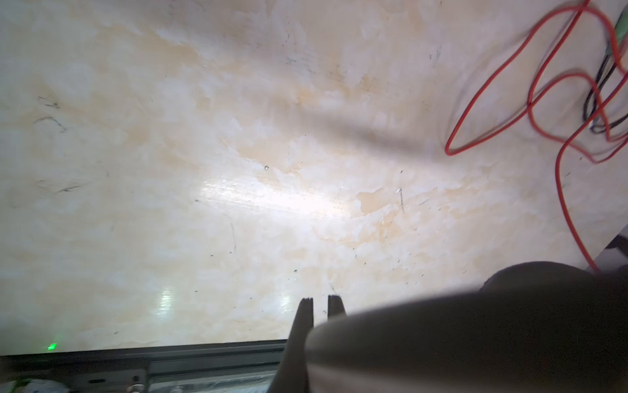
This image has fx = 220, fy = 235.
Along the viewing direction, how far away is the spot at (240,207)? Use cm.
20.6 centimetres
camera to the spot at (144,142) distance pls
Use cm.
16.4 centimetres
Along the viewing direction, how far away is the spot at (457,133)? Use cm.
23.0 centimetres
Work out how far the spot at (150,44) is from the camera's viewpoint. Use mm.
141 millimetres
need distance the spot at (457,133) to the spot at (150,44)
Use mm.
271 millimetres
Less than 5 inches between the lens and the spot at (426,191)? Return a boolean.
false
